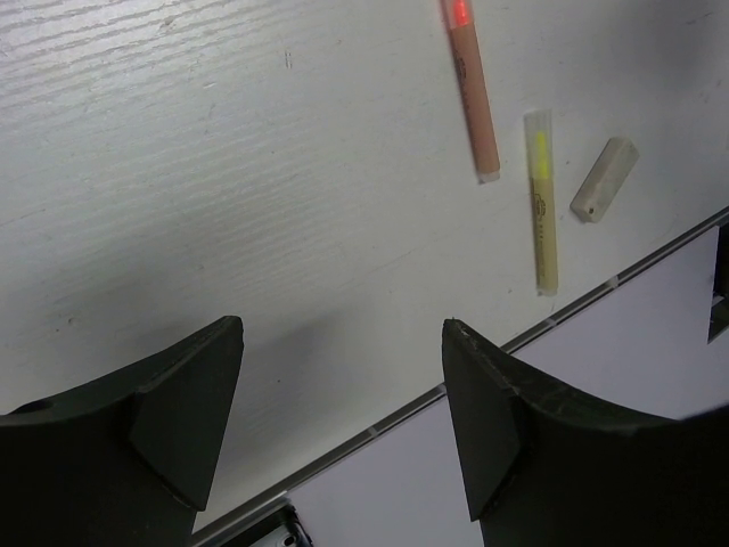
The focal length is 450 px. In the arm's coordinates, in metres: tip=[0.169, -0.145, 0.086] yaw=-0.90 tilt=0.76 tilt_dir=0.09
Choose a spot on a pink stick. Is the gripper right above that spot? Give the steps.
Pink stick: at (469, 90)
Spot straight below the gripper: (272, 274)
Gap right in the image ≈ 0.106 m
Gap up in the image ≈ 0.088 m
Image right, in the arm's axes = (cos(yaw), sin(yaw)) = (cos(-0.90), sin(-0.90)) = (0.622, -0.783)
Image up, in the arm's axes = (-sin(yaw), cos(yaw)) = (0.783, 0.622)
Move = gap right * image right + gap up * image up = 0.106 * (0.622, -0.783) + 0.088 * (0.783, 0.622) = (0.135, -0.028) m
Target = tip + move = (0.169, -0.145) + (0.135, -0.028) = (0.304, -0.173) m
Length of the move = sqrt(0.135^2 + (-0.028)^2) = 0.138 m
Lined up (within 0.02 m)? 0.138 >= 0.02, so no
